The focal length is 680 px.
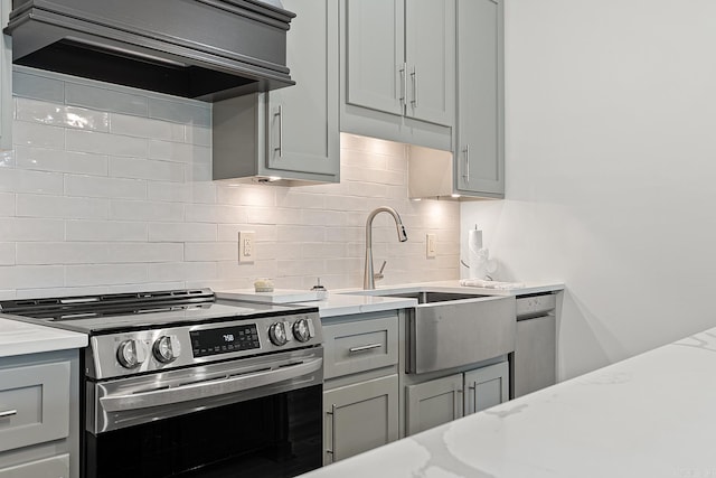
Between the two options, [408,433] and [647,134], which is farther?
[647,134]

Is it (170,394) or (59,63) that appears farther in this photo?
(59,63)

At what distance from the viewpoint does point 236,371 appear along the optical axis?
1.95m

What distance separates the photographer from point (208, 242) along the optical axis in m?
2.70

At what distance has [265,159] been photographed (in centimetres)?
253

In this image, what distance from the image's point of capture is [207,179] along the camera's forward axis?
2697 mm

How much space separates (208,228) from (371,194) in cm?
100

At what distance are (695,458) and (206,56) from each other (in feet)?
6.19

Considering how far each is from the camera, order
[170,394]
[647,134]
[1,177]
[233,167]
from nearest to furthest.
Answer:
[170,394]
[1,177]
[233,167]
[647,134]

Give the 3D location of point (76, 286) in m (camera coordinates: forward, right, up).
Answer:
(2.29, -0.95, -0.16)

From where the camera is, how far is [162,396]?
1.75 m

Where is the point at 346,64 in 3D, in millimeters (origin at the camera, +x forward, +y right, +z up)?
(2863, -50, 737)

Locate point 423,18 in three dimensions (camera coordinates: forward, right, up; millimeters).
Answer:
(3264, 315, 1061)

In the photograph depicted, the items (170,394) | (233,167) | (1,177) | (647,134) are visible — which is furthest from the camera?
(647,134)

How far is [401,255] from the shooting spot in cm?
360

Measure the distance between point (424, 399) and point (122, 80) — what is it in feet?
5.44

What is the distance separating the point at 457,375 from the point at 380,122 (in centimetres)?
115

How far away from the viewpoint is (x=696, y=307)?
3.16 meters

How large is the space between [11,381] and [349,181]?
204 cm

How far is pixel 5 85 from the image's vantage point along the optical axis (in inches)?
72.5

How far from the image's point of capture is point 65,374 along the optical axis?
160 cm

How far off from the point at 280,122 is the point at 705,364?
1.75 meters

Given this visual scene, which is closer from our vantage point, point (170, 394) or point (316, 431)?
point (170, 394)
